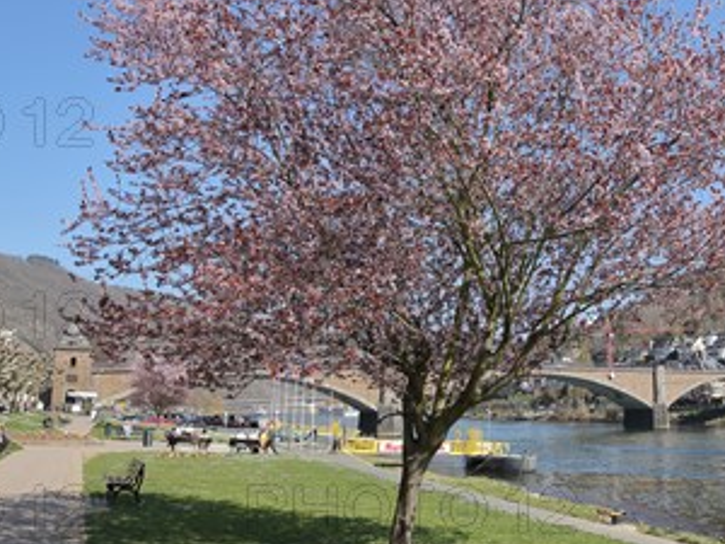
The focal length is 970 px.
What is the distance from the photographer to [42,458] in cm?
4278

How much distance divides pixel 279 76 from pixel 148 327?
4681 mm

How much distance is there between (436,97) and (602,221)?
3.09 meters

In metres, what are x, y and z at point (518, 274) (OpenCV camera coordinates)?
(2.54, 0.04, 15.69)

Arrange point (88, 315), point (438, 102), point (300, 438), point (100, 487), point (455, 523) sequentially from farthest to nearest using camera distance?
1. point (300, 438)
2. point (100, 487)
3. point (455, 523)
4. point (88, 315)
5. point (438, 102)

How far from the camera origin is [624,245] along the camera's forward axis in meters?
15.0

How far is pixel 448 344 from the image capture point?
16156mm

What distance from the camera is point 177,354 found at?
16.9 meters

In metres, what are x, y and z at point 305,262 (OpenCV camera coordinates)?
(-0.81, -0.16, 14.47)

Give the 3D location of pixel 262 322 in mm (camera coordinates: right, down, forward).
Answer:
(-1505, 753, 15317)

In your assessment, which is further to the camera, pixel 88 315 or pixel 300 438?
pixel 300 438

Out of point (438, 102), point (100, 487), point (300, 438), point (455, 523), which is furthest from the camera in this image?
point (300, 438)

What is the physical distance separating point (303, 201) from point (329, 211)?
0.55 m

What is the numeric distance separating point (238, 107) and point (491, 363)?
18.8 feet

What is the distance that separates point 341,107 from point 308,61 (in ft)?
2.85

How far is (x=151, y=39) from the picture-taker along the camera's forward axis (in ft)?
52.7

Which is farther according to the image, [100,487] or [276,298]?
[100,487]

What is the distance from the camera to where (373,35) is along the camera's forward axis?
47.0ft

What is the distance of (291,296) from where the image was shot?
1435cm

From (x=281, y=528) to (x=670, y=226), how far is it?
10633 mm

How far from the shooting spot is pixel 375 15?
14127 millimetres

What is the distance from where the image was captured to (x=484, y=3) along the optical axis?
1410 cm
